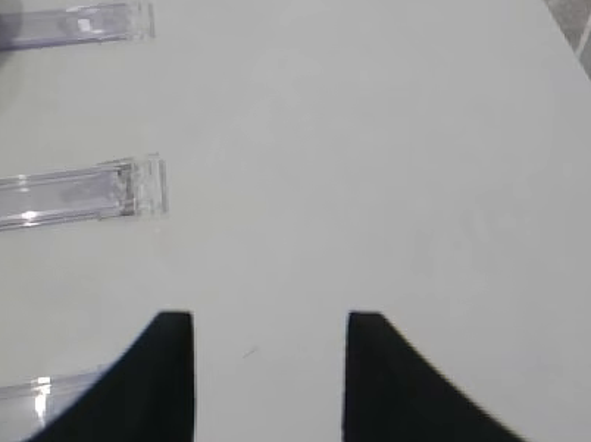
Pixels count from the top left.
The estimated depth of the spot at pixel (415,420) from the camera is 85 millimeters.
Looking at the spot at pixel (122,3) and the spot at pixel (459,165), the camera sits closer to the spot at pixel (459,165).
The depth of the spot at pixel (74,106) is 408 millimeters.
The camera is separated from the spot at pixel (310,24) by 460 millimeters.
